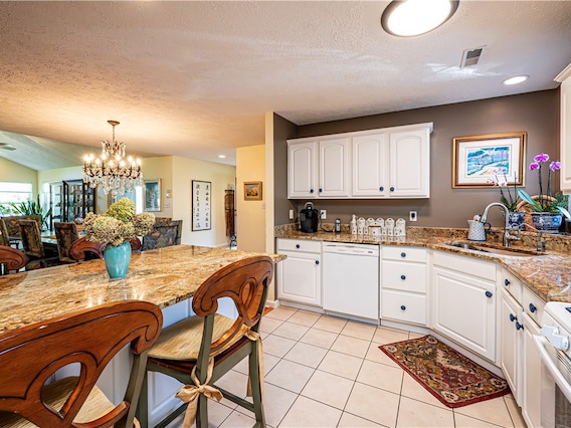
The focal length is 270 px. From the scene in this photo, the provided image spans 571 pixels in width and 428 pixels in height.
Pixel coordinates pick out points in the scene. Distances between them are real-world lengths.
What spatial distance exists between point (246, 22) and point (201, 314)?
163 centimetres

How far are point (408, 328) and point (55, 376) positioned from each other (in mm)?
2661

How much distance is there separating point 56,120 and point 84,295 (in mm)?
3535

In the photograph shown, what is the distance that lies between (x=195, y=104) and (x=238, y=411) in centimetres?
283

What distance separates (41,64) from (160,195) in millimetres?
4392

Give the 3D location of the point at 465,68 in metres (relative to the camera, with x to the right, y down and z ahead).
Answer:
(1.44, -1.16, 2.10)

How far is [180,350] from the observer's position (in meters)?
1.13

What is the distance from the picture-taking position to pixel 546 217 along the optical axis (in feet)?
6.78

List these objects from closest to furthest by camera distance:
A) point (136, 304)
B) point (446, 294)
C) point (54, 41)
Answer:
point (136, 304)
point (54, 41)
point (446, 294)

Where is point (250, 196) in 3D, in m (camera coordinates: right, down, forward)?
(-0.67, -0.34, 5.16)

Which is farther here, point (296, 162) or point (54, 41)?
point (296, 162)

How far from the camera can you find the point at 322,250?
2.91 meters

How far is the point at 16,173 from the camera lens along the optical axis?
8495 millimetres

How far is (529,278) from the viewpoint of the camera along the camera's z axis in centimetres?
134

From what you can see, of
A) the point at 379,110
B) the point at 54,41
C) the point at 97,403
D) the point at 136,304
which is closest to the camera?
the point at 136,304

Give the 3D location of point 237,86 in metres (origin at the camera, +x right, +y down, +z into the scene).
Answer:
(-0.44, -1.18, 2.47)

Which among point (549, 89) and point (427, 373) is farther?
point (549, 89)

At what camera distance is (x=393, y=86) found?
96.2 inches

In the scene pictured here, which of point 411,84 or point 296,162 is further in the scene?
point 296,162

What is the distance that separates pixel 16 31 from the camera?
169 centimetres

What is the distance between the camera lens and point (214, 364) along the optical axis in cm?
111

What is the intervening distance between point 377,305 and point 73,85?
11.7 feet

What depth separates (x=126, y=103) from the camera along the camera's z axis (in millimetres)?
2928
